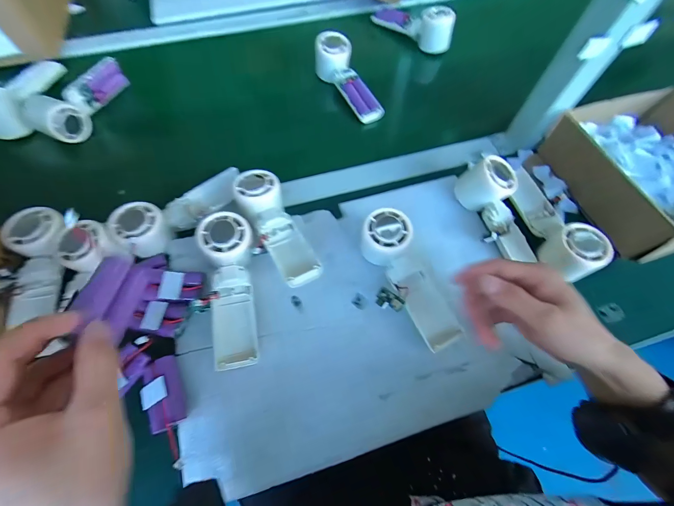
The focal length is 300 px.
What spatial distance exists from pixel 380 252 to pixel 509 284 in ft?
0.43

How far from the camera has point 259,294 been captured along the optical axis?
346 mm

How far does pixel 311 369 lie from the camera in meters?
0.34

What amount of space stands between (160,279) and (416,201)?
330 mm

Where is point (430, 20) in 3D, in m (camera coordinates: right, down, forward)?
(0.171, -0.427, 0.548)

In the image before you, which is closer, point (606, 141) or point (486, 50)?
point (606, 141)

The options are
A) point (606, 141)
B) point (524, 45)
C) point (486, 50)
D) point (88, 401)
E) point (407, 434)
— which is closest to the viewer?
point (88, 401)

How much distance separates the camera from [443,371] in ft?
1.06

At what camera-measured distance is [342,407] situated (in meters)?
0.32

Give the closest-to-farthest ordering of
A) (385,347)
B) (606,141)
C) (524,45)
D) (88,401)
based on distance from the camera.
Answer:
(88,401) < (385,347) < (606,141) < (524,45)

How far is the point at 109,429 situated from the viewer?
0.16 metres

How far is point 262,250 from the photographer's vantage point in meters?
0.34

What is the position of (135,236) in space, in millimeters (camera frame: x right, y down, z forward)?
(-227, -18, 336)

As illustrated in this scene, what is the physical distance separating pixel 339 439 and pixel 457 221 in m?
0.30

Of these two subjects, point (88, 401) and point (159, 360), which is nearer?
point (88, 401)

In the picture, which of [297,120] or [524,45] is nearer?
[524,45]

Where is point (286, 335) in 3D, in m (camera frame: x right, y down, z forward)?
(-0.058, 0.095, 0.344)

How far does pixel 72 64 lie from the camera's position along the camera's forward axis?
534mm

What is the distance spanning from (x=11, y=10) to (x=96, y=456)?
2.355 ft

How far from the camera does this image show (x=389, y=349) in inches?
13.28

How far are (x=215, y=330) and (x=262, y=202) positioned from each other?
0.15 meters

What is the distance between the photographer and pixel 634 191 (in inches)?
13.34

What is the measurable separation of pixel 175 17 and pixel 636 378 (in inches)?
35.45
